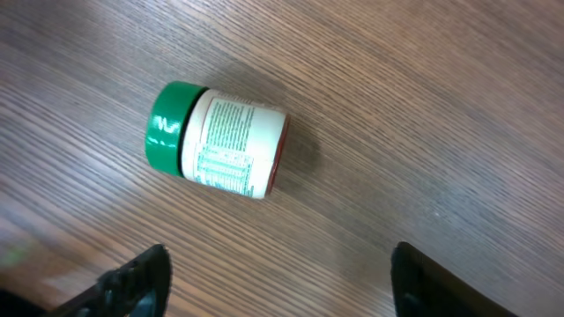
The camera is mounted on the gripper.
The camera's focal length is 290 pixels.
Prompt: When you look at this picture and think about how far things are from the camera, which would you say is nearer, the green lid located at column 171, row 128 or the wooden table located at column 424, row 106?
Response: The green lid is nearer.

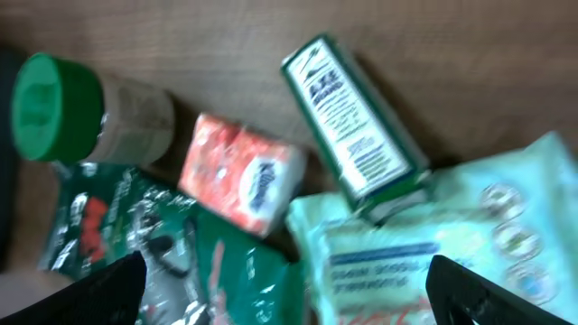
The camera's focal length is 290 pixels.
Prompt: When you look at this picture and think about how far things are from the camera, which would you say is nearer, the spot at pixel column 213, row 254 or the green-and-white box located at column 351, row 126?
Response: The green-and-white box located at column 351, row 126 is nearer.

